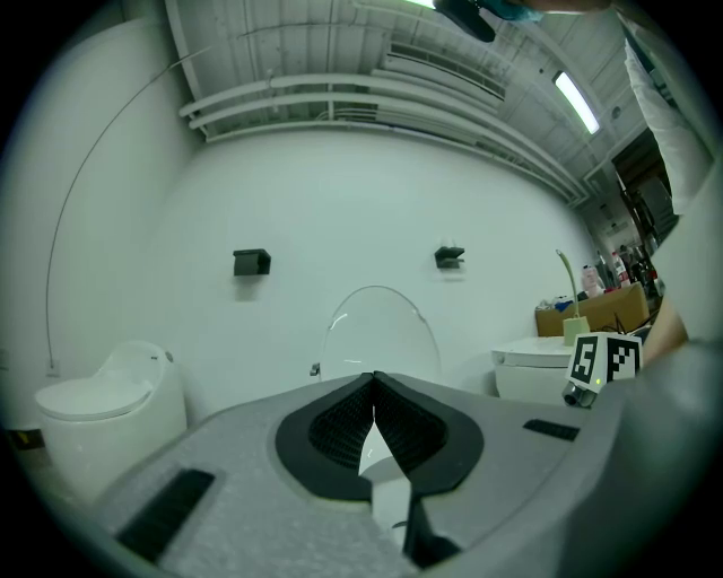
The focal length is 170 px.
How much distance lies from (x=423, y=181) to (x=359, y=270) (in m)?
0.959

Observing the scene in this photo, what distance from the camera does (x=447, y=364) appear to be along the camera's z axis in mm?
830

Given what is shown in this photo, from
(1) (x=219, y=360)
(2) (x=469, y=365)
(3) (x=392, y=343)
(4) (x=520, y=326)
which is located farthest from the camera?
(4) (x=520, y=326)

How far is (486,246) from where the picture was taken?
1108mm

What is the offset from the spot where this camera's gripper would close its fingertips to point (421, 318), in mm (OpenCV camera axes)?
(177, 49, 432)

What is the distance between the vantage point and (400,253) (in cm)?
97.9

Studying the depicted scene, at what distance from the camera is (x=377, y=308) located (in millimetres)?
552

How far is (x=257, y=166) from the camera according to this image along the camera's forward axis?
3.437 feet

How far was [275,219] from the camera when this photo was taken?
0.933 metres

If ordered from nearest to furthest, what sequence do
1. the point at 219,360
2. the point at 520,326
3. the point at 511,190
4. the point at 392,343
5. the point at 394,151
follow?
the point at 392,343 → the point at 219,360 → the point at 520,326 → the point at 394,151 → the point at 511,190

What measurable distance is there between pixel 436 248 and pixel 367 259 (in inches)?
18.02

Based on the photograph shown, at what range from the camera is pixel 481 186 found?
1.329 m

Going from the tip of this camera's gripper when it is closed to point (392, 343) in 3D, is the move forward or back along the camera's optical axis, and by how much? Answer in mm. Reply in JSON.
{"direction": "forward", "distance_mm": 397}

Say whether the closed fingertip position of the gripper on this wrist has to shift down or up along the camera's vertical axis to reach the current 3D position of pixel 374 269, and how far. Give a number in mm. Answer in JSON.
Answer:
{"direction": "up", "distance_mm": 156}

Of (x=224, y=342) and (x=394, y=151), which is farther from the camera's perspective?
(x=394, y=151)

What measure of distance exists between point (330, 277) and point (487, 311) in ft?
3.250

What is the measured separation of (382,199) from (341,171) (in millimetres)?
398

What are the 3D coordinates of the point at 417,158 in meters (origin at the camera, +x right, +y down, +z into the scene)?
(0.469, -1.179, 1.300)

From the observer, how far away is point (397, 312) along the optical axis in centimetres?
55.1

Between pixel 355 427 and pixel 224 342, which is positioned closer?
pixel 355 427

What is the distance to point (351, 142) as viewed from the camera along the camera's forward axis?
125.2cm

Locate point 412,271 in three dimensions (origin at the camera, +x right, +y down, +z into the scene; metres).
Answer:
(0.270, -0.094, 0.957)

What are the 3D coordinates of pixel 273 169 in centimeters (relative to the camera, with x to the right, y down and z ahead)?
(-69.8, -90.0, 105.3)

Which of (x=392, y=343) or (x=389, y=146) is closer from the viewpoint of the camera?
(x=392, y=343)

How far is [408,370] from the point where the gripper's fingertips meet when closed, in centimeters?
42.7

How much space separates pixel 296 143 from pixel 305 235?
1.027 m

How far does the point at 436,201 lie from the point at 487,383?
1.296 meters
